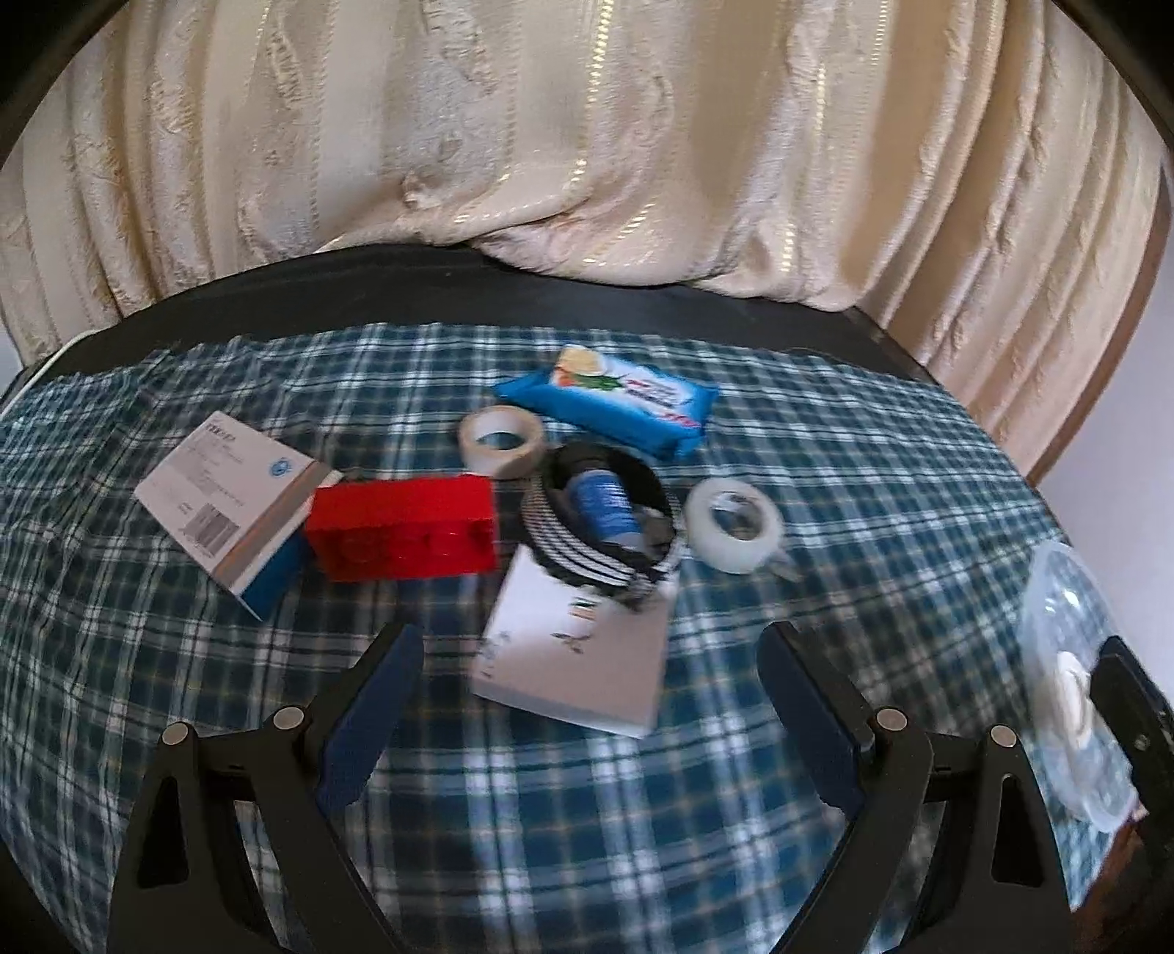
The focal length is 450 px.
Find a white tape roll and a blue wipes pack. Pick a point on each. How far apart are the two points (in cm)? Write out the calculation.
White tape roll: pixel (503, 465), depth ≈ 19.0 cm
Blue wipes pack: pixel (646, 409), depth ≈ 21.0 cm
Offset in the image plane ≈ 6.9 cm
Depth offset = 21.0 − 19.0 = 2.0 cm
Total distance = √(offset in the image plane² + depth offset²) = √(6.9² + 2.0²) = 7.2 cm
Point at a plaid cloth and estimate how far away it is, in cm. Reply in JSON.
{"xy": [499, 829], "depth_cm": 10.4}
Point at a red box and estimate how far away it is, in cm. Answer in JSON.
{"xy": [417, 528], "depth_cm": 13.6}
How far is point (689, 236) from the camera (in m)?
0.332
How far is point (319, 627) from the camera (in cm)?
13.4
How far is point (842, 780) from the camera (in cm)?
6.1
